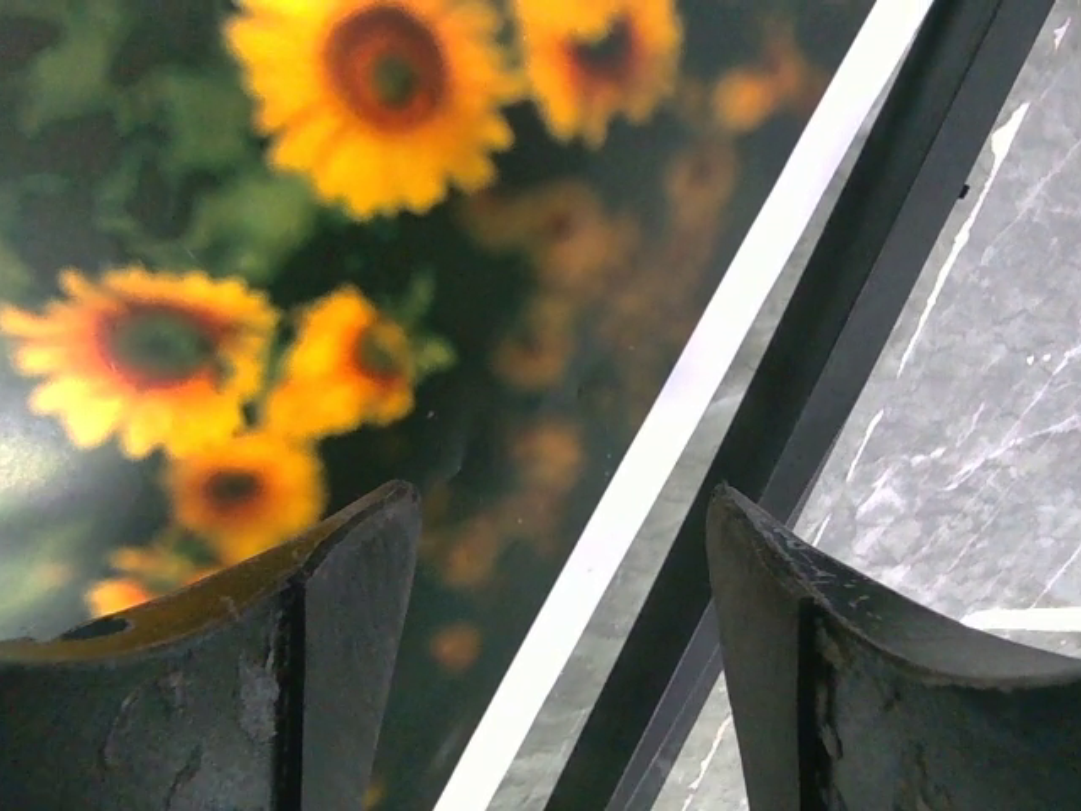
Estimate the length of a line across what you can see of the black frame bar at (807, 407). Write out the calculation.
Physical size ≈ 2.9 cm
Edge pixels: (752, 380), (841, 424)
Size in pixels = √((841 - 752)² + (424 - 380)²) = 99 px
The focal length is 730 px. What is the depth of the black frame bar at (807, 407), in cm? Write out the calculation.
Distance = focal length · physical size / size in pixels = 730 · 2.9 / 99 = 21.4 cm
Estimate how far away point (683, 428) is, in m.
0.218
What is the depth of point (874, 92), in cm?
21.0
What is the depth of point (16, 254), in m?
0.135
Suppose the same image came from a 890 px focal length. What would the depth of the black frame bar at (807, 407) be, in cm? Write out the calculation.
Distance = focal length · physical size / size in pixels = 890 · 2.9 / 99 = 26.1 cm
